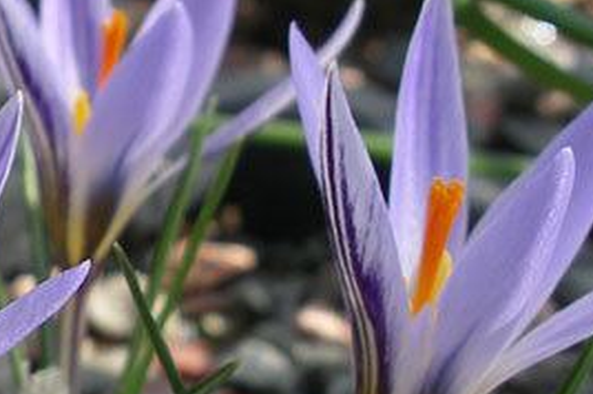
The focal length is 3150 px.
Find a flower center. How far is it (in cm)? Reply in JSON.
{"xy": [437, 242], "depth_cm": 27.5}
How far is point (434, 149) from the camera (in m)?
0.30
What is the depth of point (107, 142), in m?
0.33
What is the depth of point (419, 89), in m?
0.29
